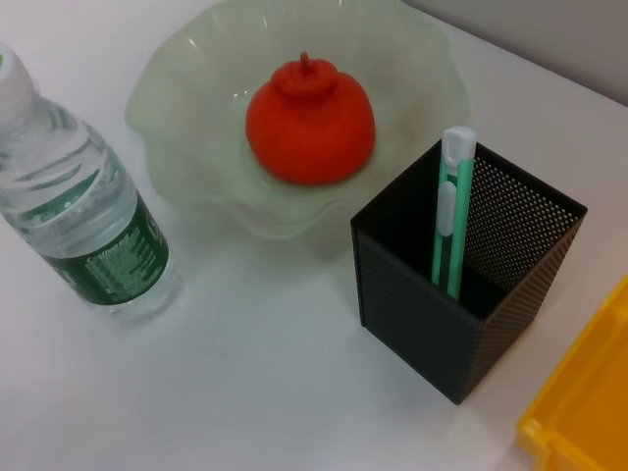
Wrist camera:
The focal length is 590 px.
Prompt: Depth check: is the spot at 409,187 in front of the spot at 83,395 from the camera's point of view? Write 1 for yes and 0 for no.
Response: 1

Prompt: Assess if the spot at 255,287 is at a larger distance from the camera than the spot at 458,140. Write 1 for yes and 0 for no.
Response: 1

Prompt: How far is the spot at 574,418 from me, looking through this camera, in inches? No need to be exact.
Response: 10 inches.

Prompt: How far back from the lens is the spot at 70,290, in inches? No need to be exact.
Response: 15 inches.

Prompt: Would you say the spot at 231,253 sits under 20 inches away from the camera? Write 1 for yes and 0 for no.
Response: 1

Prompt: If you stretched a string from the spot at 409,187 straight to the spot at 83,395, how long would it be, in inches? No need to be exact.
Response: 9 inches.

